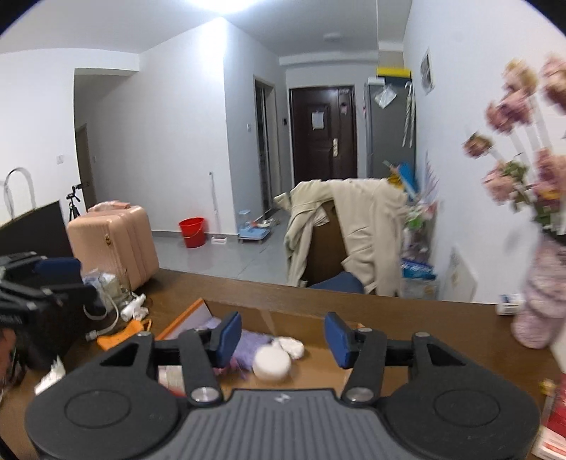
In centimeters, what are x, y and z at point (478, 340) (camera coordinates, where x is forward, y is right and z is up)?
(42.0, 40.8, -17.9)

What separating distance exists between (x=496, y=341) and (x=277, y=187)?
4054 mm

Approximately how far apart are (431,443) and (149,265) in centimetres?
80.2

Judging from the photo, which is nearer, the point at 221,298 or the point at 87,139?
the point at 221,298

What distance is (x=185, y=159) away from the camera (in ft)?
9.207

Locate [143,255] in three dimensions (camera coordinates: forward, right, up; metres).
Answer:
(0.682, -0.408, 0.000)

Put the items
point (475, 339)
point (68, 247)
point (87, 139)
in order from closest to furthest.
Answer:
point (475, 339)
point (68, 247)
point (87, 139)

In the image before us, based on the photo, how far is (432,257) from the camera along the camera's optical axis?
1736mm

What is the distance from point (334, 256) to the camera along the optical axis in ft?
3.726

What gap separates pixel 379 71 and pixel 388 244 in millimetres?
2490

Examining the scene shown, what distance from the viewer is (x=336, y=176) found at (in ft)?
14.713

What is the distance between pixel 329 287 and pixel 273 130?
3537 mm

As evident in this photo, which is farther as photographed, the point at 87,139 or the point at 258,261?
the point at 87,139

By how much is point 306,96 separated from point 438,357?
4.883m

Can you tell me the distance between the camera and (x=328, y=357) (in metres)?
0.449

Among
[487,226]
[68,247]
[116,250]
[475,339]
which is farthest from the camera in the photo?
[487,226]

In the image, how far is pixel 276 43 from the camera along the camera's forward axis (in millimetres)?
2939

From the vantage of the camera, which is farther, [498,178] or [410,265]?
[410,265]

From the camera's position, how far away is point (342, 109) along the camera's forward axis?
395.3cm

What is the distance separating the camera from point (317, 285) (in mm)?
1067

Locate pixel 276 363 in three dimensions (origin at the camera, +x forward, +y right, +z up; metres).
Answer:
(0.400, -0.013, -0.173)

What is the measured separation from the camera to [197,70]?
2292 millimetres

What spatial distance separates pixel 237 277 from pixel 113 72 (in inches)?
122.50
